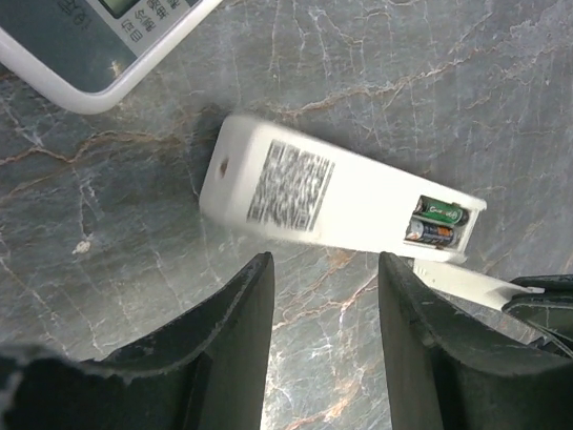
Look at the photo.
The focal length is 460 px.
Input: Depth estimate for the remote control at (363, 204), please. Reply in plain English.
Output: Depth: 6.7 in.
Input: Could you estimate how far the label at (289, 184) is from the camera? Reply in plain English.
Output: 5.7 in or so.
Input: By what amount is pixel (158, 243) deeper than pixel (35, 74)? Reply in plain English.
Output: It's 1.9 in deeper.
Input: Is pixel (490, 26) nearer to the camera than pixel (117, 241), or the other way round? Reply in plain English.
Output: Closer: pixel (117, 241)
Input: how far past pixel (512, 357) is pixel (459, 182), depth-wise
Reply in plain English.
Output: 6.9 in more distance.
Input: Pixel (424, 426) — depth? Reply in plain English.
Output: Approximately 2.9 in.
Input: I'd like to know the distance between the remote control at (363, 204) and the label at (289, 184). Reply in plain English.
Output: approx 1.5 in
